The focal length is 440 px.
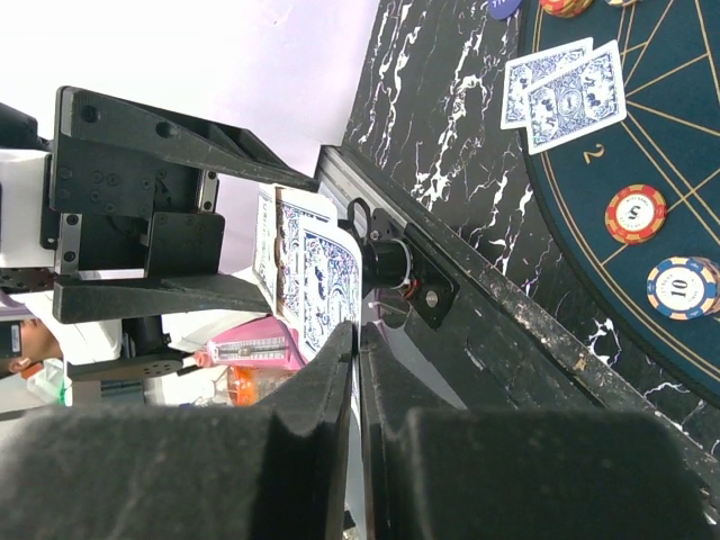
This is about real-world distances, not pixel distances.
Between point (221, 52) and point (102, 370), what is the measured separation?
45.5 cm

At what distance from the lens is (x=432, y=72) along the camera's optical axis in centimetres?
52.9

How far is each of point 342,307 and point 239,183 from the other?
659 millimetres

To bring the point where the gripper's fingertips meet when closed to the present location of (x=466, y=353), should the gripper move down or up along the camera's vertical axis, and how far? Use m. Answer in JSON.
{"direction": "down", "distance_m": 0.070}

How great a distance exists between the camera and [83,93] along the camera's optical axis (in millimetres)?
199

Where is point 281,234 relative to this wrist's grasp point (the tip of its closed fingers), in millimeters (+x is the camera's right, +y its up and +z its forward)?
(-36, 39, 61)

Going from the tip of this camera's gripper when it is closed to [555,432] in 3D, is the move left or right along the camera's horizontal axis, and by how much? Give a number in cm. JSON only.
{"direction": "right", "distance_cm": 1.6}

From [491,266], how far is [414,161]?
0.185 meters

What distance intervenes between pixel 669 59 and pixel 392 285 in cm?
35.7

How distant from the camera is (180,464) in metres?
0.031

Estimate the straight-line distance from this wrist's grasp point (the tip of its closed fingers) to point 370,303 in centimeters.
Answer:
52.4

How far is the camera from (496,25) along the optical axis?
0.441 meters

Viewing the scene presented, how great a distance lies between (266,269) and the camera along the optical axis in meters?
0.241

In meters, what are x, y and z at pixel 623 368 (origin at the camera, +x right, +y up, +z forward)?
(0.207, -0.074, 0.344)

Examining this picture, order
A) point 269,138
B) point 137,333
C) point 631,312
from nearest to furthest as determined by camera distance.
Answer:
point 631,312
point 137,333
point 269,138

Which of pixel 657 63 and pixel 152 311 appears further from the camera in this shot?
pixel 657 63

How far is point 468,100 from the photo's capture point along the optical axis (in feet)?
1.570

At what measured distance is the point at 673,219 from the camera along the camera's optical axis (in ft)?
1.003

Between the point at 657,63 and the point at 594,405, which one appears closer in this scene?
the point at 657,63

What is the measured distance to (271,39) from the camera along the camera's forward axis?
64.3 cm

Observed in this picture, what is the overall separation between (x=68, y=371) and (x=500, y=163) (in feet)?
1.700

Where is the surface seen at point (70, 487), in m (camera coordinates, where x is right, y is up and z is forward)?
(-0.020, -0.015, 0.030)

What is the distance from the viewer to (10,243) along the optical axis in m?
0.216

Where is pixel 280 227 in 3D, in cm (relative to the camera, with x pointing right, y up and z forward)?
(-3.8, 2.2, 21.1)

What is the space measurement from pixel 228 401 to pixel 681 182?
76.8 cm

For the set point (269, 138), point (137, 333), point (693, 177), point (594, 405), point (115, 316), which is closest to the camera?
point (115, 316)

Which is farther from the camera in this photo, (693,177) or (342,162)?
(342,162)
